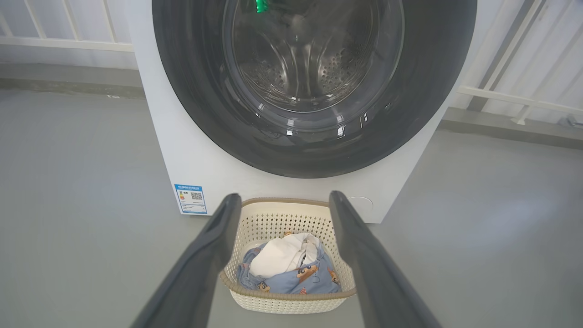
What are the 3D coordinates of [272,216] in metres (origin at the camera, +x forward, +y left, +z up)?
(0.576, 0.046, -0.149)

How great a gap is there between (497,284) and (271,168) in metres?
0.659

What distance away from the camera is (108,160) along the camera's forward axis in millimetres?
778

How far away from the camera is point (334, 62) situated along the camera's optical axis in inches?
17.11

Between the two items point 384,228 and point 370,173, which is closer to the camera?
point 370,173

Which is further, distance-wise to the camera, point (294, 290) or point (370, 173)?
point (370, 173)

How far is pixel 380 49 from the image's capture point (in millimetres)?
394

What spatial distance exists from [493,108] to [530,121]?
21.7cm

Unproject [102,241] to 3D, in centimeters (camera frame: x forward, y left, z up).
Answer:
(54.3, 46.1, -20.5)

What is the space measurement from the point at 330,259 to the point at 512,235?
0.641 metres

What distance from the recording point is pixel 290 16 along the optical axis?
1.263 feet

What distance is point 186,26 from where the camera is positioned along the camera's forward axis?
0.332m

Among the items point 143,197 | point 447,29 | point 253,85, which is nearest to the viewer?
point 447,29

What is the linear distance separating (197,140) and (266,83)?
0.185m

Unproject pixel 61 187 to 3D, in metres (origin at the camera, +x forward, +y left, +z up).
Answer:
(0.653, 0.683, -0.089)

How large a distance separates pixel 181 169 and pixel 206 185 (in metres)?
0.067

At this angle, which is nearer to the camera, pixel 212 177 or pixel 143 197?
pixel 212 177

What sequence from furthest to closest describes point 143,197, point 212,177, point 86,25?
point 86,25, point 143,197, point 212,177

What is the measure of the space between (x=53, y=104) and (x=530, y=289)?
1.909 meters

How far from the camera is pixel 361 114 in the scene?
0.448 metres

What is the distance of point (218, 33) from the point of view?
359 millimetres

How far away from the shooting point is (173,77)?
37.1 centimetres

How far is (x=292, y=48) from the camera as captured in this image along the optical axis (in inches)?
16.54
